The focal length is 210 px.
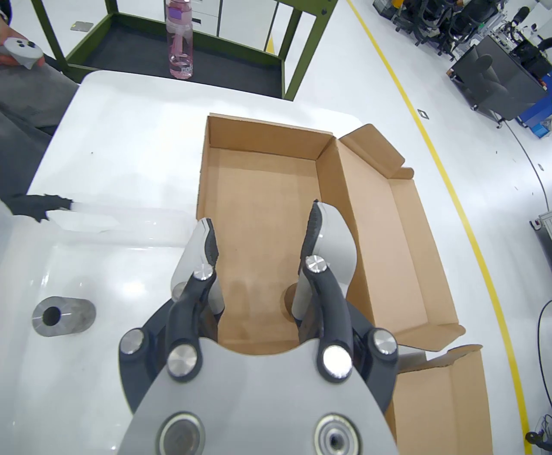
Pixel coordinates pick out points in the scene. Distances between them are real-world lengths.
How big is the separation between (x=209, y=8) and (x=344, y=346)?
6.556ft

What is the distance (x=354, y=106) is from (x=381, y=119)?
0.843 ft

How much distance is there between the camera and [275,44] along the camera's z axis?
1716mm

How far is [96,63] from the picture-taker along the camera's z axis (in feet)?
1.975

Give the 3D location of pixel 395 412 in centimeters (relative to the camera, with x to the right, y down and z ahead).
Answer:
(14.1, 21.3, 20.8)

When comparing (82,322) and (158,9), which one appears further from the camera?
(158,9)

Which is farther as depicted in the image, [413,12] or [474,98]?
[413,12]

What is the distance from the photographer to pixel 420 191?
1429 millimetres

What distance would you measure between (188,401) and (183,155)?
35.8cm

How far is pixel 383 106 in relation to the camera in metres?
1.756

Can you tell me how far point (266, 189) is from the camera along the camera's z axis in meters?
0.355

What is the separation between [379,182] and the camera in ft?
1.374

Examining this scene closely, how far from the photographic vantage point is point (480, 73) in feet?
7.597

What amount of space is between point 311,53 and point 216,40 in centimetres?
48.2

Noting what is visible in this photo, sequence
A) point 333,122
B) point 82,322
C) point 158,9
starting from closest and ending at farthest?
point 82,322
point 333,122
point 158,9

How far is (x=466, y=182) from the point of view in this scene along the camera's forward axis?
168.4cm

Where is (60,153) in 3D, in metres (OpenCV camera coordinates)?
(-0.322, -0.102, 0.300)

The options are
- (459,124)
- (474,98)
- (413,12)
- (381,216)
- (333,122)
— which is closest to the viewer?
(381,216)

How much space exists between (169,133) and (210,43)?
646mm

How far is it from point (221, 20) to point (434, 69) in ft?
9.994

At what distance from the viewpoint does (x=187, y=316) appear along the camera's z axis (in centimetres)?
7.0

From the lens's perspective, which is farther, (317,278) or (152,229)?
(152,229)

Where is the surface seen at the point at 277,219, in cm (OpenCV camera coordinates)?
(1.3, 0.1, 33.9)
